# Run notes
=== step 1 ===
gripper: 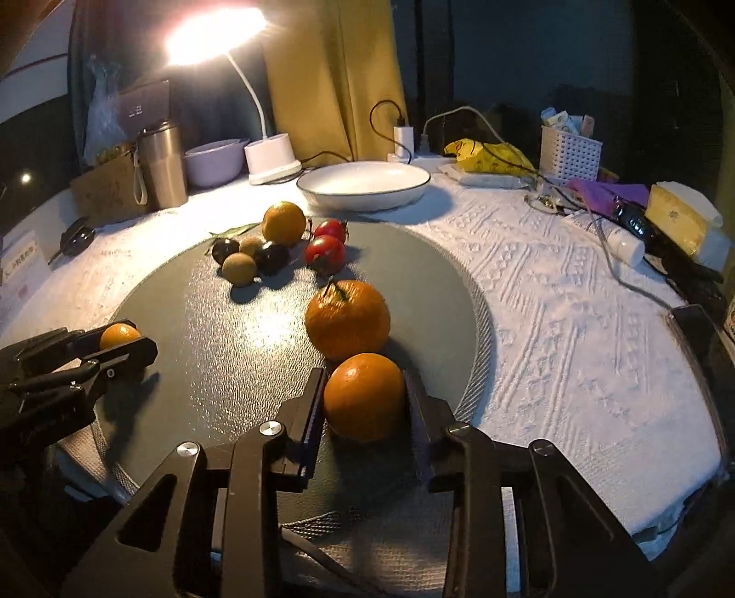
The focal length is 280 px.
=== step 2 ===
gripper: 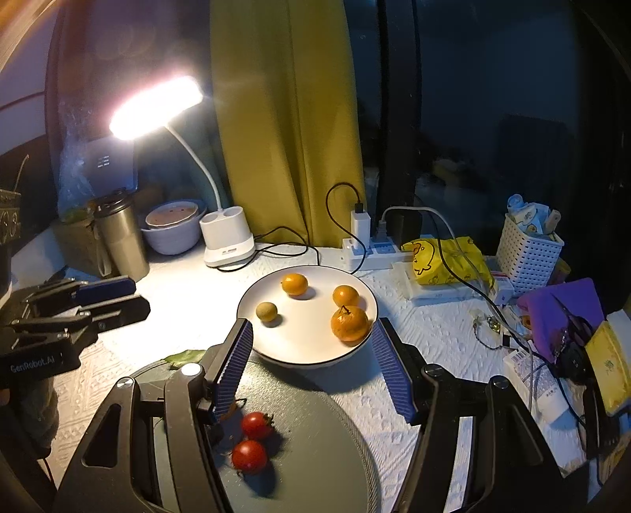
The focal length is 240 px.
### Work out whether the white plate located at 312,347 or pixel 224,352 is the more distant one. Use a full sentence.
Looking at the white plate located at 312,347 and pixel 224,352, the one further back is the white plate located at 312,347.

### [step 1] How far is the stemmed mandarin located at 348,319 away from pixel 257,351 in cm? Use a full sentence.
The Euclidean distance from the stemmed mandarin located at 348,319 to pixel 257,351 measures 6.6 cm.

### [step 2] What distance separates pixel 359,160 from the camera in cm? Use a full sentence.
The range from the camera to pixel 359,160 is 35.5 cm.

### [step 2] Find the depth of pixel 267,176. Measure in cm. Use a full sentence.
The camera is separated from pixel 267,176 by 41.0 cm.

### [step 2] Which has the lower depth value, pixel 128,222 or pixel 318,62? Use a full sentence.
Comparing how far pixel 128,222 and pixel 318,62 are from the camera, the nearer is pixel 318,62.

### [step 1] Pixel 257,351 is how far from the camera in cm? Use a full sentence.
The camera is separated from pixel 257,351 by 15.8 cm.

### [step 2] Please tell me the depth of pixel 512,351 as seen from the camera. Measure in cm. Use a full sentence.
Pixel 512,351 lies at roughly 22.3 cm from the camera.

